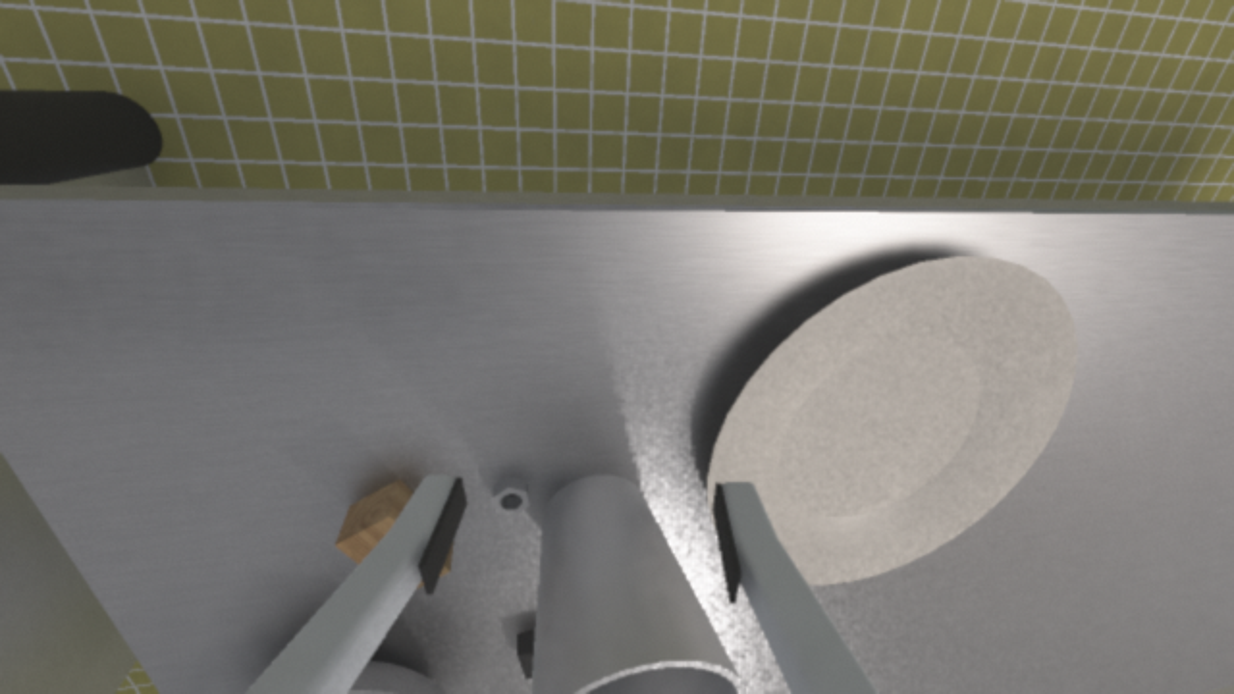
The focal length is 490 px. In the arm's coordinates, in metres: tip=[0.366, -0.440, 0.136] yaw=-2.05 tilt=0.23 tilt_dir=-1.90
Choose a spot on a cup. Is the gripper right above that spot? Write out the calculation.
Cup: pixel (619, 602)
Spot straight below the gripper: (558, 349)
Gap right in the image ~ 0.012 m
Gap up in the image ~ -0.065 m
Image right, in the arm's axes = (cos(yaw), sin(yaw)) = (cos(-2.05), sin(-2.05)) = (-0.461, -0.887)
Image up, in the arm's axes = (-sin(yaw), cos(yaw)) = (0.887, -0.461)
Move = gap right * image right + gap up * image up = 0.012 * (-0.461, -0.887) + (-0.065) * (0.887, -0.461) = (-0.063, 0.019) m
Target = tip + move = (0.366, -0.440) + (-0.063, 0.019) = (0.303, -0.421) m
Distance to move = sqrt((-0.063)**2 + 0.019**2) = 0.066 m
Lined up (within 0.02 m)? 0.066 >= 0.02, so no
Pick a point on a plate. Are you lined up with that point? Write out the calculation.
Plate: pixel (901, 413)
Spot straight below the gripper: (558, 349)
Gap right in the image ~ 0.184 m
Gap up in the image ~ -0.055 m
Image right, in the arm's axes = (cos(yaw), sin(yaw)) = (cos(-2.05), sin(-2.05)) = (-0.461, -0.887)
Image up, in the arm's axes = (-sin(yaw), cos(yaw)) = (0.887, -0.461)
Move = gap right * image right + gap up * image up = 0.184 * (-0.461, -0.887) + (-0.055) * (0.887, -0.461) = (-0.134, -0.138) m
Target = tip + move = (0.366, -0.440) + (-0.134, -0.138) = (0.232, -0.578) m
Distance to move = sqrt((-0.134)**2 + (-0.138)**2) = 0.192 m
Lined up (within 0.02 m)? 0.192 >= 0.02, so no
